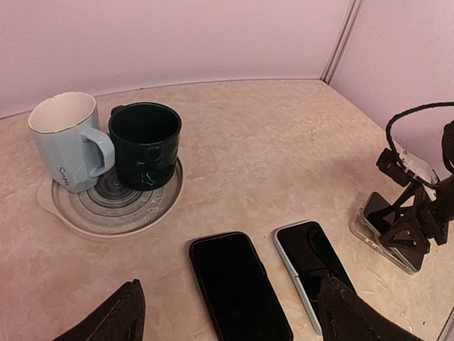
Would a sideways shift to the camera's left take the gripper away from or toward the dark green mug?
Answer: toward
To get the dark green mug more centred, should the arm rotate the camera a bit left?
Answer: yes
If the photo is revealed on screen with an upward wipe, which of the phone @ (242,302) or the dark green mug shows up first?
Answer: the phone
